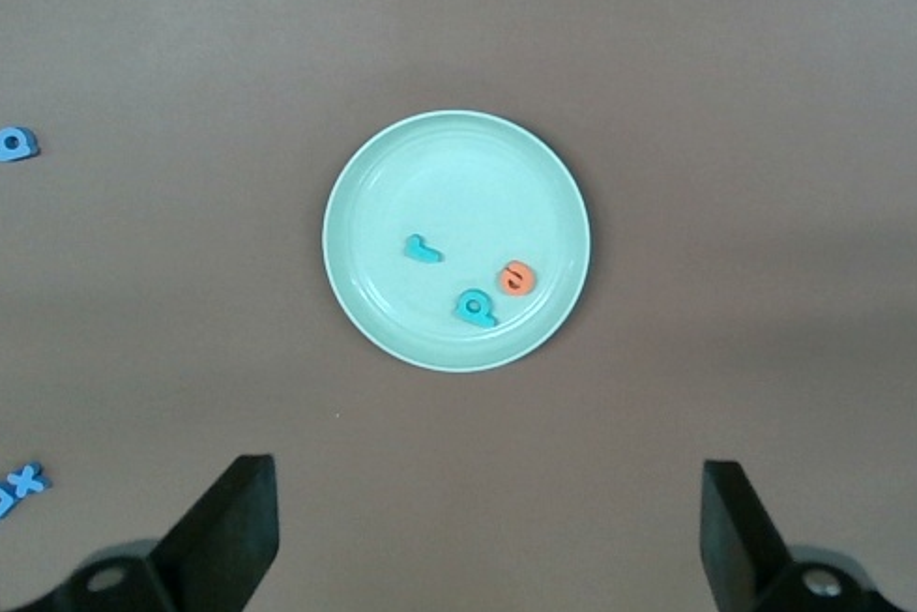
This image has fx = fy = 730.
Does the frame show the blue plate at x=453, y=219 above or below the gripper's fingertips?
above
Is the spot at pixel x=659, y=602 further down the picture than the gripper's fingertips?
yes
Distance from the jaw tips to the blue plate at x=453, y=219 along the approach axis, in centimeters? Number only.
39.7
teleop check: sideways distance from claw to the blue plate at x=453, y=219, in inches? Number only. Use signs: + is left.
+2.1
